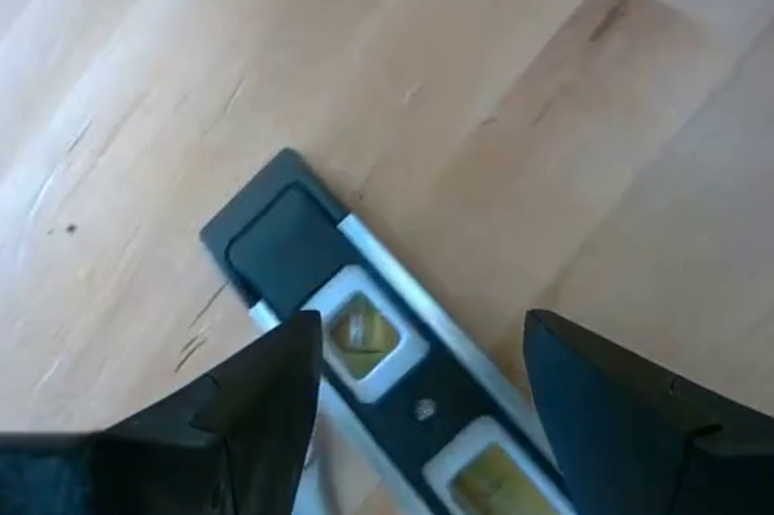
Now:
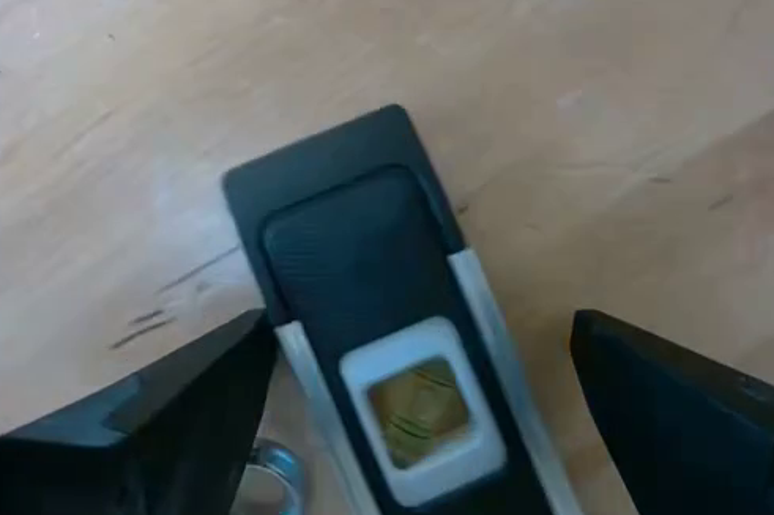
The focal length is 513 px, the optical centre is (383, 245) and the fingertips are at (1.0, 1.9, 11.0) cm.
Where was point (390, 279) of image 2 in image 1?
[310, 251]
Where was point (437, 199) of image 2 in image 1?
[324, 193]
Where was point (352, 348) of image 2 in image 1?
[299, 305]
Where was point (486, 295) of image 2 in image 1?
[372, 241]
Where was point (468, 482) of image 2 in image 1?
[406, 372]
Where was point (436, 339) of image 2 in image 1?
[352, 281]
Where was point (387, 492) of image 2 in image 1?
[352, 396]
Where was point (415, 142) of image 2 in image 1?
[302, 165]
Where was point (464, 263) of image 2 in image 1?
[349, 226]
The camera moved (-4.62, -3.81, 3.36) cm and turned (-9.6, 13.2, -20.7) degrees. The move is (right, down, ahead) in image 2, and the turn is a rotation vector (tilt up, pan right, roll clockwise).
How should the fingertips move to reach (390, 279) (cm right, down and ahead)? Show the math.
In image 1: (310, 251)
Lens distortion: small
Corrected for the turn = (310, 251) rotated by (9.6, -13.2, 20.7) degrees = (202, 113)
Disparity in x = 202 - 390 = -188 px
Pixels from centre = 202 - 383 = -181 px
Depth = (focal length * move right - pixels from centre * move ahead) / disparity = (513 * (-4.62) - (-181) * 3.36) / (-188) = (-2370.06 - (-608.16)) / (-188) = -1761.9 / (-188) = 9.4 cm
Right of the camera = (x - centre x) * depth / focal length = (390 - 383) * 9.4 / 513 = 0.1 cm
Down from the camera = (y - centre y) * depth / focal length = (279 - 245) * 9.4 / 513 = 0.6 cm
From the fingertips = (right, down, depth) - fingertips = (0.1, 0.6, 9.4) - (1.0, 1.9, 11.0) = (-0.9, -1.3, -1.6) cm
If I closed now, would that point be between the fingertips? maybe
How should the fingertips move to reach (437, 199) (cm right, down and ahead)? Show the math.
In image 1: (324, 193)
Lens distortion: small
Corrected for the turn = (324, 193) rotated by (9.6, -13.2, 20.7) degrees = (238, 59)
Disparity in x = 238 - 437 = -199 px
Pixels from centre = 238 - 383 = -145 px
Depth = (focal length * move right - pixels from centre * move ahead) / disparity = (513 * (-4.62) - (-145) * 3.36) / (-199) = (-2370.06 - (-487.2)) / (-199) = -1882.86 / (-199) = 9.5 cm
Right of the camera = (x - centre x) * depth / focal length = (437 - 383) * 9.5 / 513 = 1.0 cm
Down from the camera = (y - centre y) * depth / focal length = (199 - 245) * 9.5 / 513 = -0.9 cm
From the fingertips = (right, down, depth) - fingertips = (1.0, -0.9, 9.5) - (1.0, 1.9, 11.0) = (0.0, -2.8, -1.5) cm
If I closed now, would that point be between the fingertips? no
